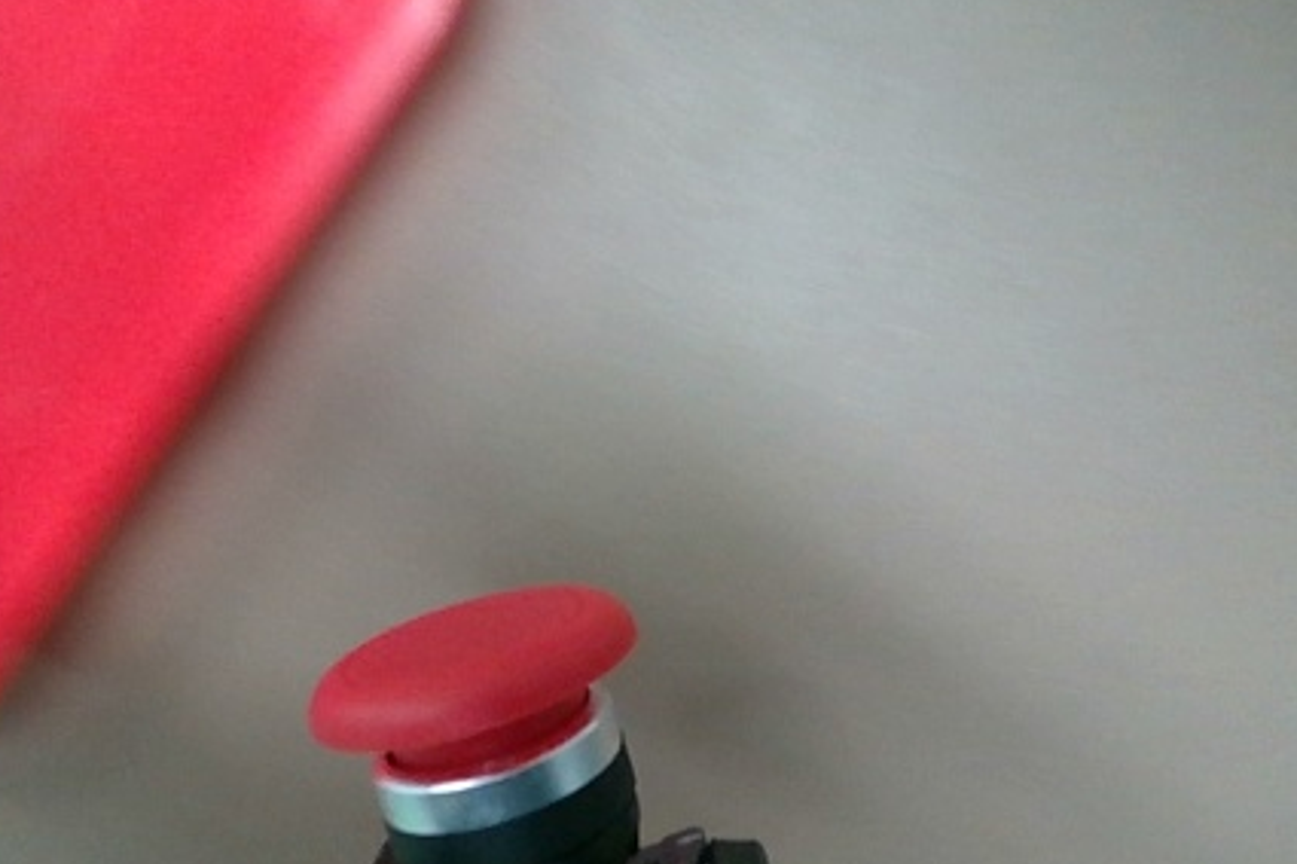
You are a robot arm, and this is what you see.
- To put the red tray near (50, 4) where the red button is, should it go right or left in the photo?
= right
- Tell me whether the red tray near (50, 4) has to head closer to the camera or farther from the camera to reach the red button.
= closer
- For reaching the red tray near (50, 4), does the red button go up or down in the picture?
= up
